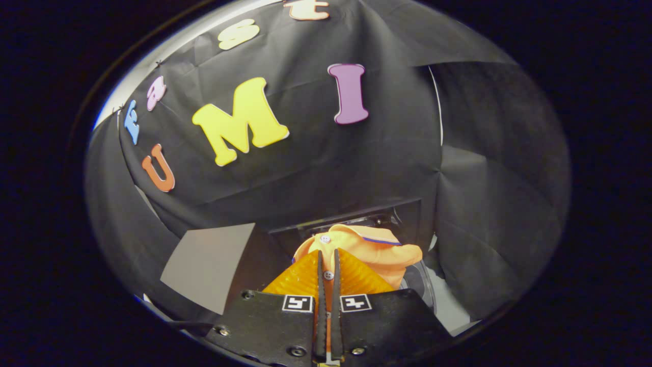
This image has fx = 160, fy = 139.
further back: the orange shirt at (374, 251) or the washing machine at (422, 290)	The washing machine
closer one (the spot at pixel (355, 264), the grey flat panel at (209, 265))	The spot at pixel (355, 264)
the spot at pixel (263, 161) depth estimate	557 mm
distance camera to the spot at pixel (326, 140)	542 mm
